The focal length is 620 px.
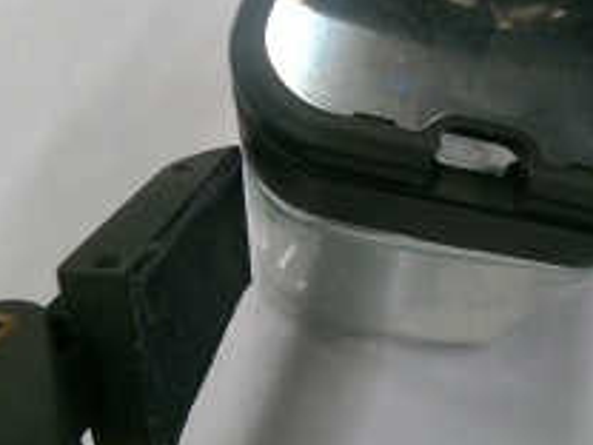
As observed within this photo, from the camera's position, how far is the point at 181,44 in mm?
195

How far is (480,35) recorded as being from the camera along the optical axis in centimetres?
9.2

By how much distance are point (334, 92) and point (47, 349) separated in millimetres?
42

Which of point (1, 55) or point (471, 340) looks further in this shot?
point (1, 55)

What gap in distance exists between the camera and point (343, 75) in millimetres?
77

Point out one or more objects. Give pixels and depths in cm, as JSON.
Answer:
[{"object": "box", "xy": [477, 18], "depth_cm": 9.3}]

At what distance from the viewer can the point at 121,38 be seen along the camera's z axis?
0.20 meters

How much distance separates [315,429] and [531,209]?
0.09m

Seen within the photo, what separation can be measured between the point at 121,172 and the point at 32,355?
4.53 inches

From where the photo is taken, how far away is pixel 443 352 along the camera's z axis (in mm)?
159

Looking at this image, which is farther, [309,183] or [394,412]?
[394,412]

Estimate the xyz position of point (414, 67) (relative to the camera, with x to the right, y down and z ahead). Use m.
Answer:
(0.015, -0.020, 0.077)

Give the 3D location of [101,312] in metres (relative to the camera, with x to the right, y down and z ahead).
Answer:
(-0.021, 0.010, 0.073)

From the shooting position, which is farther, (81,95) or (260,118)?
(81,95)

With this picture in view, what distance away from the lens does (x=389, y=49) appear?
0.08 meters

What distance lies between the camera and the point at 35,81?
188mm

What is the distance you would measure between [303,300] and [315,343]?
0.02 m

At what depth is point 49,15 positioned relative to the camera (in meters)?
0.20
